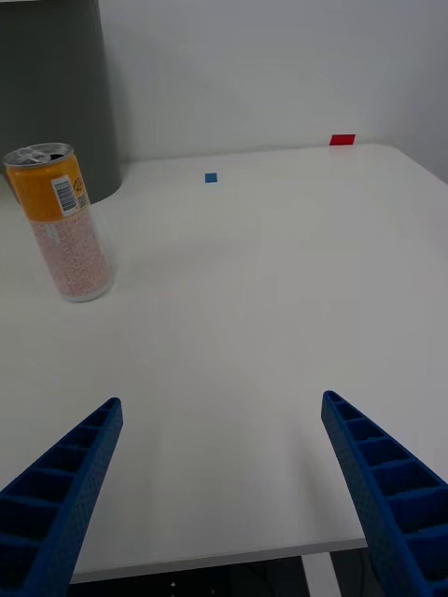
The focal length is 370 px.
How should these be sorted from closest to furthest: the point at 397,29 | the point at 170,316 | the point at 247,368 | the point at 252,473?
the point at 252,473 < the point at 247,368 < the point at 170,316 < the point at 397,29

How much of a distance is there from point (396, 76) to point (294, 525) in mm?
687

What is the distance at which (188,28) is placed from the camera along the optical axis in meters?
0.536

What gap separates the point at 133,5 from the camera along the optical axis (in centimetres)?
51.3

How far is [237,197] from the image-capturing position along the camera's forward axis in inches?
20.32

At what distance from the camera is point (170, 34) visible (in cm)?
53.8

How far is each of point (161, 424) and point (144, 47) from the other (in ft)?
1.836

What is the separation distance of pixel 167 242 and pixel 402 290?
0.254 m

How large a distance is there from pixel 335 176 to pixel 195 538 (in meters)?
0.518

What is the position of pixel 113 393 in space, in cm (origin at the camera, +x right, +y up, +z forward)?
(-7.7, -6.7, 26.6)

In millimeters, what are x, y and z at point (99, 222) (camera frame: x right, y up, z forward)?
(-158, 103, 478)

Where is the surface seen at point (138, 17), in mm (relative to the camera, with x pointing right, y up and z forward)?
(-118, 410, 522)

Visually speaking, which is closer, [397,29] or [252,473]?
[252,473]

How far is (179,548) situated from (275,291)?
22.3 centimetres

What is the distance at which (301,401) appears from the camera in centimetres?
25.2

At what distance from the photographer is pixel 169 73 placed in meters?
0.571

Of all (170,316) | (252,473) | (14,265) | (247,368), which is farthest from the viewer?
(14,265)

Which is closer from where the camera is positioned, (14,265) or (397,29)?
(14,265)

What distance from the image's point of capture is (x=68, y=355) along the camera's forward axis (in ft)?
0.972

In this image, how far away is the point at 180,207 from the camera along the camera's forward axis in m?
0.498

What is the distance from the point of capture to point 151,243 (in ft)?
1.403

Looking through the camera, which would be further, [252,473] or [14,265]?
[14,265]

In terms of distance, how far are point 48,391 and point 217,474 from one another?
141 millimetres
